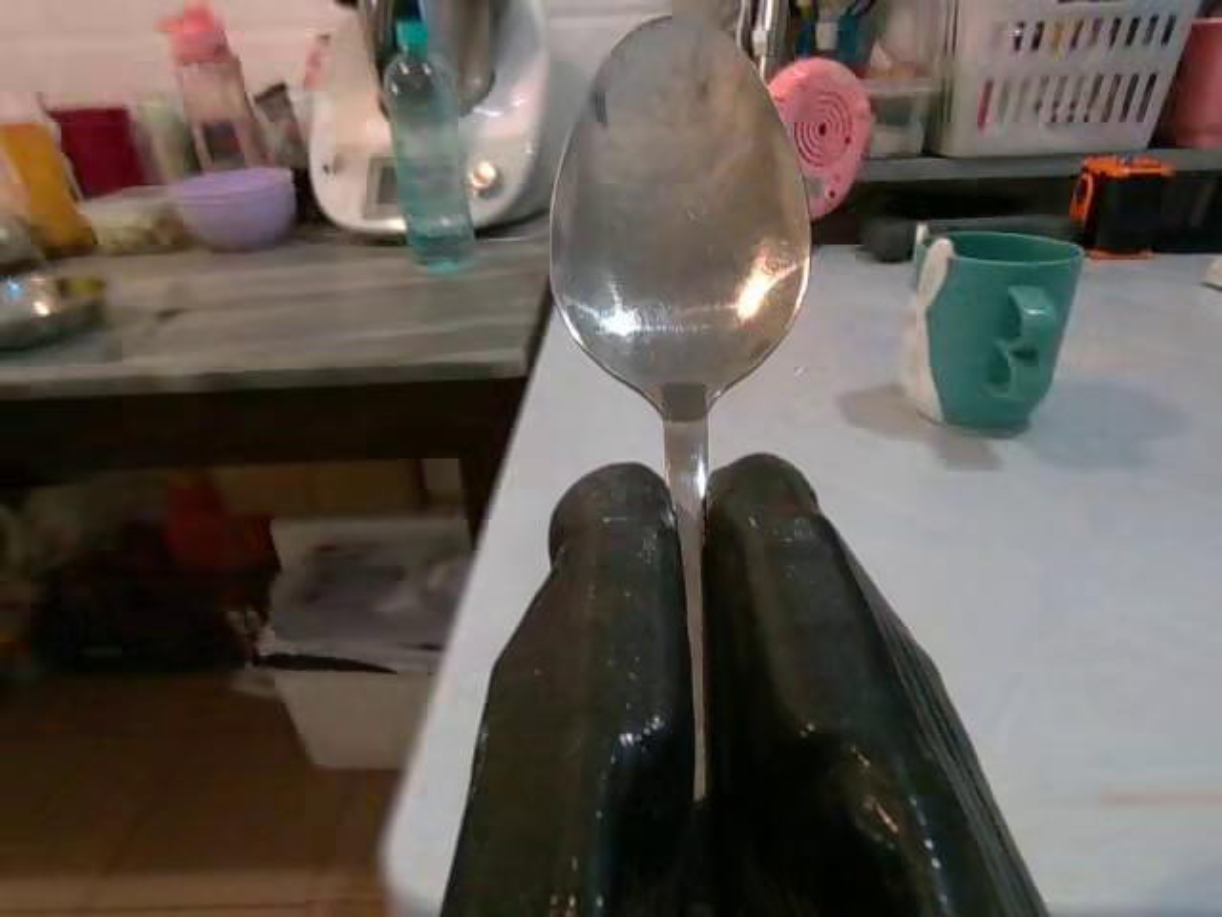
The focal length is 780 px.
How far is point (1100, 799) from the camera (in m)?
0.211
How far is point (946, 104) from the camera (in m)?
0.802
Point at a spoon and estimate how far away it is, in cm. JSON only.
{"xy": [680, 224], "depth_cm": 12.3}
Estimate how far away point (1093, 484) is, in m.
0.364
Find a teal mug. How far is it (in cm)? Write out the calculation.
Pixel: (990, 306)
Edge pixels: (908, 319), (1061, 340)
Apparent size = √((1061 − 908)² + (340 − 319)²) = 154 px
Actual size ≈ 7.4 cm
Distance = focal length × actual size ÷ apparent size = 780 × 7.4 ÷ 154 = 37.5 cm
